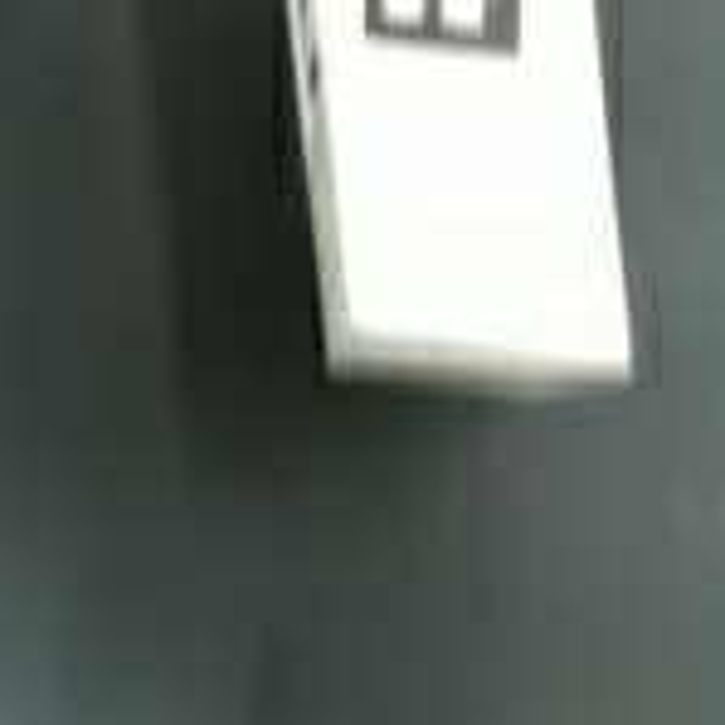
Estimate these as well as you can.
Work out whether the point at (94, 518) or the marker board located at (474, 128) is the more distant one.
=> The point at (94, 518).
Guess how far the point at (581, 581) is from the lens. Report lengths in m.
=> Roughly 0.134 metres.
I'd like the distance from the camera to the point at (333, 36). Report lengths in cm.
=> Roughly 9.5 centimetres.
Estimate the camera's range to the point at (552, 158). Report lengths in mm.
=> Roughly 97 millimetres.
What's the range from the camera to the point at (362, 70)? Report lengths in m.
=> Roughly 0.095 metres.
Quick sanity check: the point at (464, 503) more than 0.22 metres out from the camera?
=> No.
